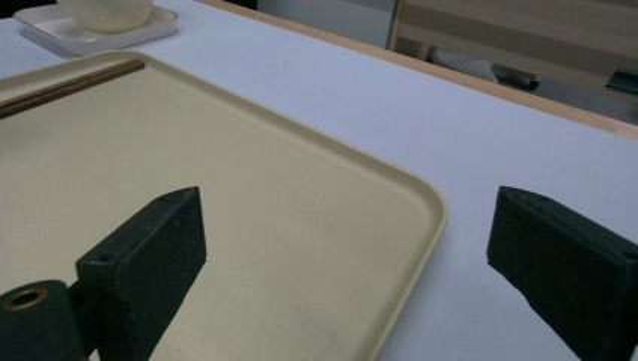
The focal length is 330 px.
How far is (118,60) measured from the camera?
1.152ft

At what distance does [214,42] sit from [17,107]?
0.229 m

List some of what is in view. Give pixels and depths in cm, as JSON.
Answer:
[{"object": "desk", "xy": [483, 113], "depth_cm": 33.7}]

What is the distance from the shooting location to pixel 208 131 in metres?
0.273

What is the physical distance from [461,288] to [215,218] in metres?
0.150

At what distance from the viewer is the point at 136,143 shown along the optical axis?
25.4cm

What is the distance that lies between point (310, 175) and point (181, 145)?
0.348 feet

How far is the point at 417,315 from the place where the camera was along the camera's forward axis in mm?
168

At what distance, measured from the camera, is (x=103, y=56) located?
344mm

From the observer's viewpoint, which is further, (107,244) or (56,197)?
(56,197)

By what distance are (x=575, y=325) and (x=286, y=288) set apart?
129mm

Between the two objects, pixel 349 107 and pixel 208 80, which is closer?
pixel 349 107

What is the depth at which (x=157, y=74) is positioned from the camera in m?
0.340

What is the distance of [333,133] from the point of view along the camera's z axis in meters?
0.288

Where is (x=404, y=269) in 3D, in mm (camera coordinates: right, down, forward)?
(49, 51, 185)

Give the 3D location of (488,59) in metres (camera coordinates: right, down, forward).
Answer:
(0.667, -0.474, 1.277)

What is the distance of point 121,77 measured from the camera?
33.2 centimetres

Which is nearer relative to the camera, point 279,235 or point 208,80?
point 279,235
